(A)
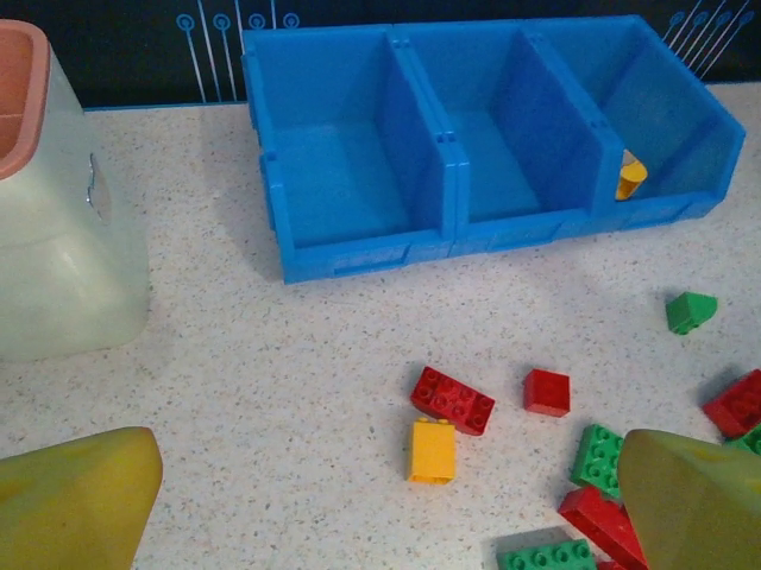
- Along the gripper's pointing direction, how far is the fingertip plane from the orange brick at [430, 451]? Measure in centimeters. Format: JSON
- {"estimate_cm": 18.0}
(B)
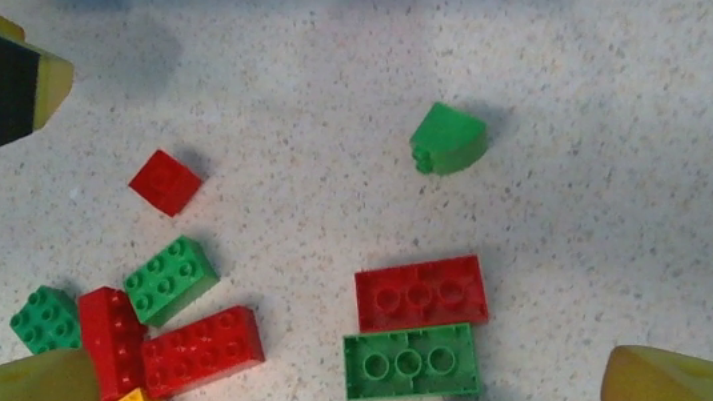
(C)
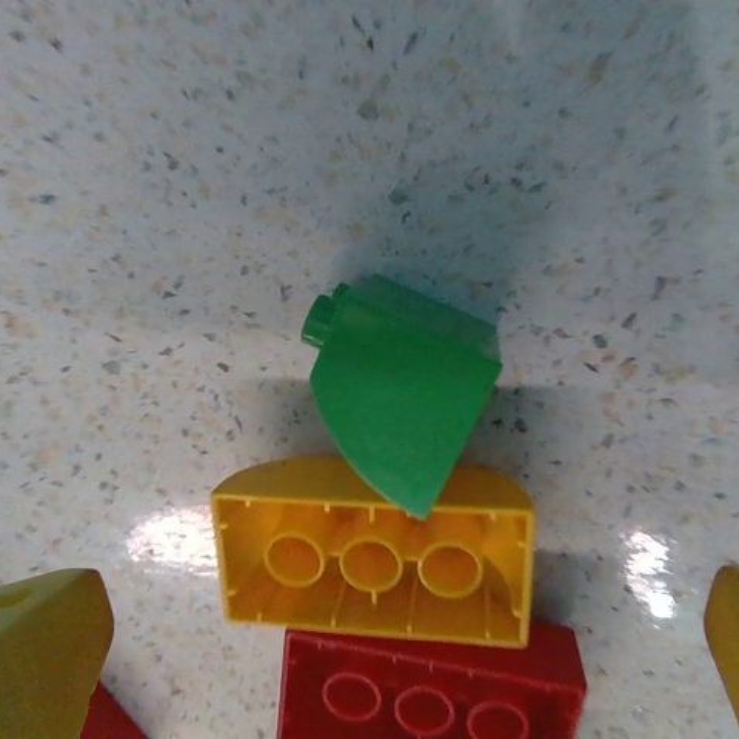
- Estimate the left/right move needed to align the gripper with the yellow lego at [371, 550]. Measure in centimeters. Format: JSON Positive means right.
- {"right_cm": -0.7}
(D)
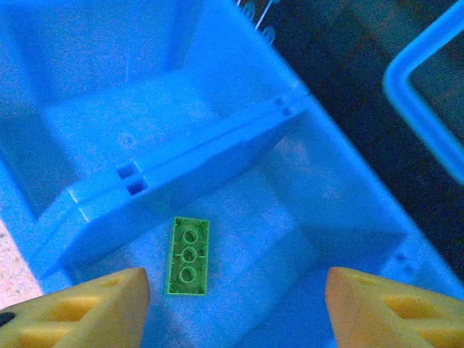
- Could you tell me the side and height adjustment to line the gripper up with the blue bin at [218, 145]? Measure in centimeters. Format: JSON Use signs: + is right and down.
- {"right_cm": -1.2, "down_cm": -0.7}
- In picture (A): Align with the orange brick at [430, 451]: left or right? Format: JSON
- {"estimate": "right"}
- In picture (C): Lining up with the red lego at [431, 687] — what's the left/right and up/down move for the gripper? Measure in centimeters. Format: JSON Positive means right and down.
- {"right_cm": 0.6, "down_cm": 4.3}
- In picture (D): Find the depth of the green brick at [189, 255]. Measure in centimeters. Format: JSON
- {"estimate_cm": 24.6}
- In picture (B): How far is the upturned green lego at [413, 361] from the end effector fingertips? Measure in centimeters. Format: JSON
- {"estimate_cm": 17.7}
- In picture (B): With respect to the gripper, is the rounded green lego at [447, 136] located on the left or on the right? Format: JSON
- {"estimate": "right"}
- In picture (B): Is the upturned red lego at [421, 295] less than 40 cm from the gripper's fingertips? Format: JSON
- {"estimate": true}
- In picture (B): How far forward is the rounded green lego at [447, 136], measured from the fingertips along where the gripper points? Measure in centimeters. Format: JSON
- {"estimate_cm": 19.6}
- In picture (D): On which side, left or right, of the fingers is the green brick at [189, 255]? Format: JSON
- {"estimate": "left"}
